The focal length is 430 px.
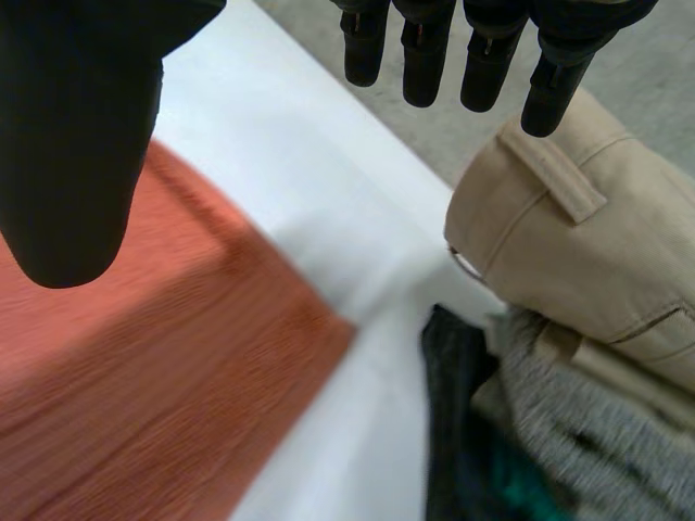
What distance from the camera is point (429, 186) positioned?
542 mm

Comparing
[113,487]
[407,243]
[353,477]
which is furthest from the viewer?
[407,243]

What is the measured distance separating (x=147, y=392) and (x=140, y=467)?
2.9 centimetres

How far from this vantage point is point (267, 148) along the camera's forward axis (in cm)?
35.7

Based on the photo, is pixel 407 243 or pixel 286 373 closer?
pixel 286 373

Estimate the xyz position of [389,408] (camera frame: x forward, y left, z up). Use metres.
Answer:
(0.258, -0.028, -0.092)

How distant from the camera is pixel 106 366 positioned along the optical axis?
172mm

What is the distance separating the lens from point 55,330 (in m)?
0.168

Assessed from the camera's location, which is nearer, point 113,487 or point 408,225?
point 113,487

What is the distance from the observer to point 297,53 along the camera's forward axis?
0.545m

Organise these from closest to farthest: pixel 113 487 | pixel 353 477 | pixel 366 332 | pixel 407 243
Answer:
pixel 113 487
pixel 353 477
pixel 366 332
pixel 407 243

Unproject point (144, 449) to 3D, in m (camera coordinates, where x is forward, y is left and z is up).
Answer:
(0.164, 0.077, -0.075)

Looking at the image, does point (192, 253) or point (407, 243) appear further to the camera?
point (407, 243)

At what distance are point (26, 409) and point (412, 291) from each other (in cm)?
26.4

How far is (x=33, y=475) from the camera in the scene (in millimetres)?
141

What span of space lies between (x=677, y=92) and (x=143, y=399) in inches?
22.96

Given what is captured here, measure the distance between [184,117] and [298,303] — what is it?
0.548 ft

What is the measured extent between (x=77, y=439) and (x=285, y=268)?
0.136 m

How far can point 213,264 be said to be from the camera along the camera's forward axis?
0.751 feet

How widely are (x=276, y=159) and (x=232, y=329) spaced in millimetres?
181

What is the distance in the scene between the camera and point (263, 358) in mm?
220

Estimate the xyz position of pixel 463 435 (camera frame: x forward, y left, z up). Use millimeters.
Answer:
(228, -64, -96)

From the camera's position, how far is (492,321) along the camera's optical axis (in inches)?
10.78
